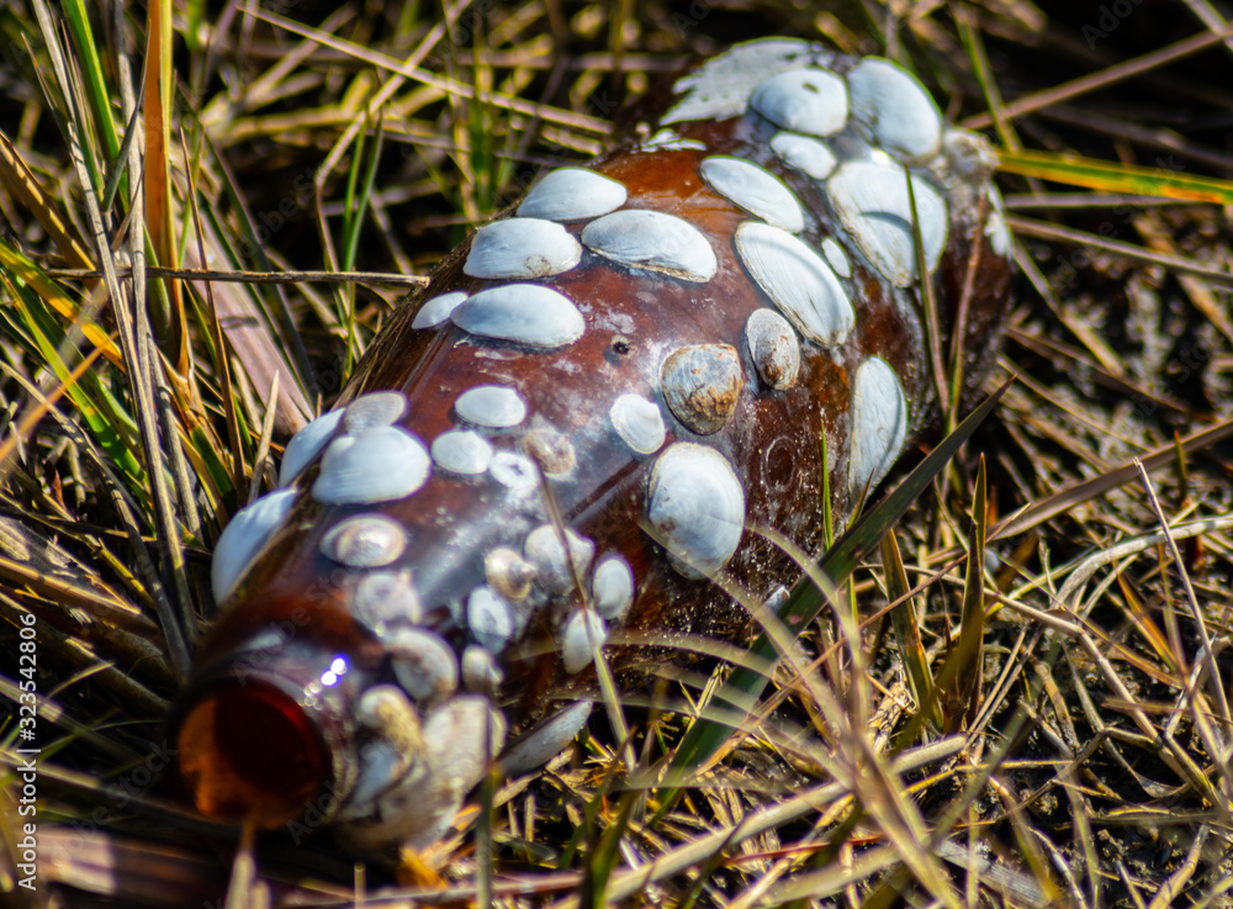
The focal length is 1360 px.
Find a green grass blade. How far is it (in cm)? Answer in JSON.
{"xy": [909, 629], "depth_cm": 19.7}
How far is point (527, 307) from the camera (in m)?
0.181
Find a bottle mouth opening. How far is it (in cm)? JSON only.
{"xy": [250, 754], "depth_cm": 16.1}
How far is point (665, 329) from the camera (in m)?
0.184
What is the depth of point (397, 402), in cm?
17.7
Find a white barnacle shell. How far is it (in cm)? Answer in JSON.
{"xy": [734, 78], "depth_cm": 23.3}
